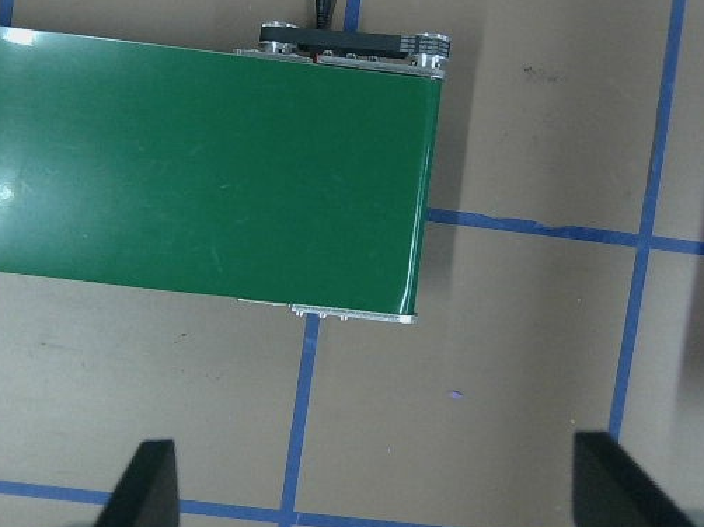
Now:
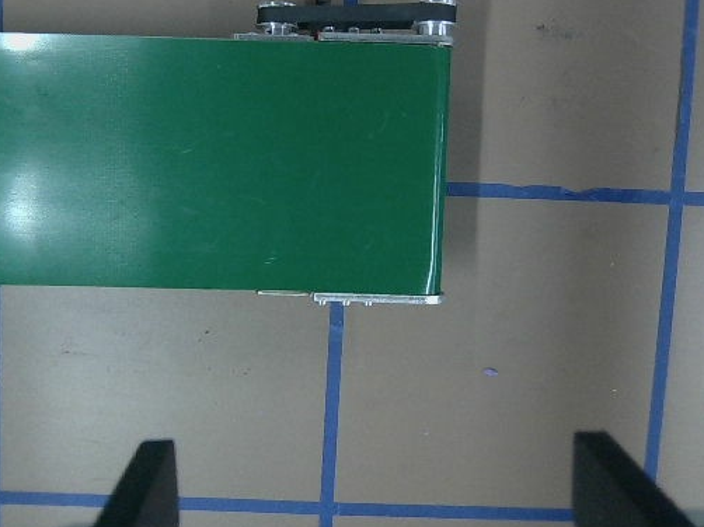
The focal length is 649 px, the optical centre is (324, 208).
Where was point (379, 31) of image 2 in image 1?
[375, 59]
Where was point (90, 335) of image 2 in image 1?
[68, 329]
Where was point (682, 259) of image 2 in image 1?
[645, 301]
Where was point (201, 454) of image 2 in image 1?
hidden
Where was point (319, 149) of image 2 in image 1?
[308, 166]
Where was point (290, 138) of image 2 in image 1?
[282, 152]
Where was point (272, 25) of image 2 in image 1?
[274, 45]
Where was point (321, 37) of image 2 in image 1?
[320, 60]
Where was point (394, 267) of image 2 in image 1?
[371, 284]
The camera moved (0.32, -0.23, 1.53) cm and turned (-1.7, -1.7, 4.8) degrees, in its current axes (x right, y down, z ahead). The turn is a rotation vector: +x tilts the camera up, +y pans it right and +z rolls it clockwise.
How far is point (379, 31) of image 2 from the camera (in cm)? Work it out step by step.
Same point in image 1: (375, 59)
Lens distortion: small
Corrected for the turn = (375, 59) rotated by (1.7, 1.7, -4.8) degrees = (381, 34)
Parallax in y = 34 - 31 = 3 px, too small to triangulate
Depth by eye ~ 39.0 cm
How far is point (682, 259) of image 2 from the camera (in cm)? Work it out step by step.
Same point in image 1: (645, 301)
Lens distortion: small
Corrected for the turn = (645, 301) rotated by (1.7, 1.7, -4.8) degrees = (674, 254)
Parallax in x = 674 - 682 = -8 px, too small to triangulate
Depth by eye ~ 46.9 cm
